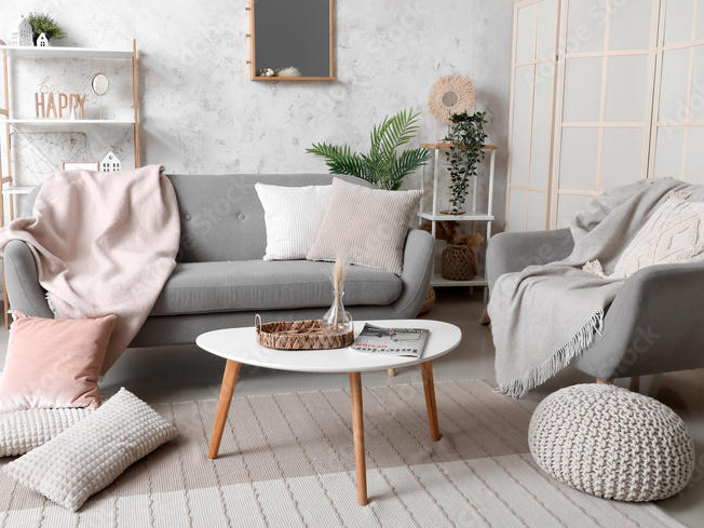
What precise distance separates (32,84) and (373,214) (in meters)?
2.12

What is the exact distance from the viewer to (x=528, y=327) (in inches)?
106

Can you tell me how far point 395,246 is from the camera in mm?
3141

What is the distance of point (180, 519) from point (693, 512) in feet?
4.60

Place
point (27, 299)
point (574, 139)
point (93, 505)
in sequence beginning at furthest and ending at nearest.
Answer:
point (574, 139)
point (27, 299)
point (93, 505)

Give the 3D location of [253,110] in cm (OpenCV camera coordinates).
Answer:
(-60, -92, 407)

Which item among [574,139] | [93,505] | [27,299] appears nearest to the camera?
[93,505]

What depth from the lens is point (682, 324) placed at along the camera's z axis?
2.44m

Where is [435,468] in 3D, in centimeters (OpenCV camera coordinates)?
(25, 63, 219)

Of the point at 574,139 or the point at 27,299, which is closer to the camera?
the point at 27,299

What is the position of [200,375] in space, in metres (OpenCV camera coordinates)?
(-0.67, 0.49, 2.99)

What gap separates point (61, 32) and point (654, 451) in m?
3.41

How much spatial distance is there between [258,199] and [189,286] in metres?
0.76

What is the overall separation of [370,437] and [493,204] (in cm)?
258

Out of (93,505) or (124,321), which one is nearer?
(93,505)

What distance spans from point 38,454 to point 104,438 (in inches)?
7.5

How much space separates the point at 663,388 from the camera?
3.01m

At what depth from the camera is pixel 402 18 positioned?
4237 mm

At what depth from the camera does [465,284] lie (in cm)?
429

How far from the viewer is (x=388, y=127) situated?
167 inches

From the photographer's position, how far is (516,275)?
9.34 ft

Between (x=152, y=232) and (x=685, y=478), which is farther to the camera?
(x=152, y=232)

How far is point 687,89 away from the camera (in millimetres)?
3312
